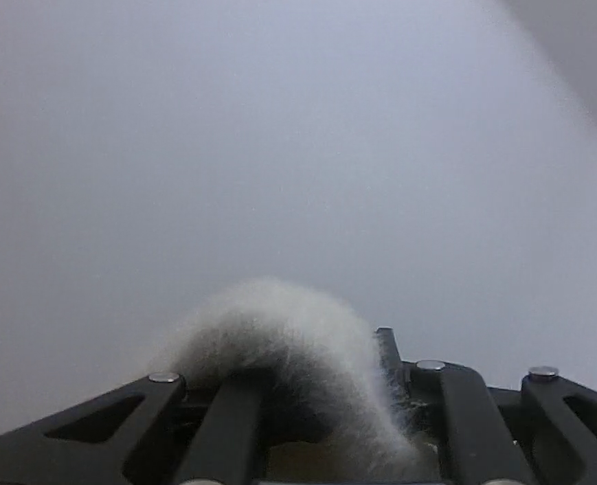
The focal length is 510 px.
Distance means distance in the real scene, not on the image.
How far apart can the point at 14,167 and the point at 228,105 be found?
55.7cm

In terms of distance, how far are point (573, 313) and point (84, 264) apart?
144.1cm

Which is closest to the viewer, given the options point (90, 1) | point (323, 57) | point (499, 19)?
point (90, 1)

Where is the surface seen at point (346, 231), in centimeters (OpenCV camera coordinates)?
(12.9, -2.9, 138.0)

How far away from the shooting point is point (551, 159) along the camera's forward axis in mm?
1648

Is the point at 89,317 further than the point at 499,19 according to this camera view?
No

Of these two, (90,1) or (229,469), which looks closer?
(229,469)

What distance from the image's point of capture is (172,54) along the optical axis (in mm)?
1190

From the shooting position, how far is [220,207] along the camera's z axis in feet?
4.131

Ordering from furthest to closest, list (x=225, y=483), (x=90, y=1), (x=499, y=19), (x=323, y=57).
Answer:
1. (x=499, y=19)
2. (x=323, y=57)
3. (x=90, y=1)
4. (x=225, y=483)

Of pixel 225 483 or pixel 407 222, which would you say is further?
pixel 407 222

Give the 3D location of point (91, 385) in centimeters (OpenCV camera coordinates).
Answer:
(-51.8, 35.4, 116.7)

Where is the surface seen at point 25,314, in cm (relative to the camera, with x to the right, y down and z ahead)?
(-66.1, 17.4, 110.2)

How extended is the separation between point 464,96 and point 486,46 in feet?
0.710

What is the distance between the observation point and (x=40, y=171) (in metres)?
1.101

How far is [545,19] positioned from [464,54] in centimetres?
37.6

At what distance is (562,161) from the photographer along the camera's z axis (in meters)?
1.670

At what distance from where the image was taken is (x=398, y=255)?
1.441 meters

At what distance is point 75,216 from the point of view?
3.727 ft

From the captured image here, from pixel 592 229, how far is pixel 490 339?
1.735 feet

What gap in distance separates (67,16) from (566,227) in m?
1.713

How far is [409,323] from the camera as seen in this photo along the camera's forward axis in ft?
4.815

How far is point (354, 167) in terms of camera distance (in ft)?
4.518
